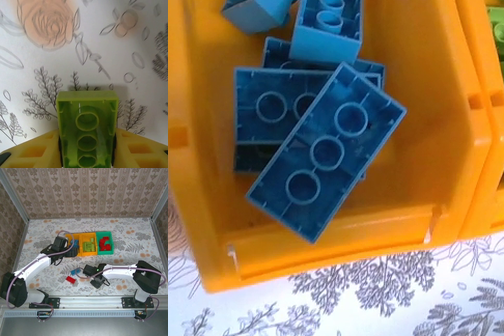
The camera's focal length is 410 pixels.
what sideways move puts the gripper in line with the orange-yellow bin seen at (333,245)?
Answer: Left by 0.3 centimetres.
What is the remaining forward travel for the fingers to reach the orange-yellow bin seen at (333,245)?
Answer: Approx. 7.9 centimetres.
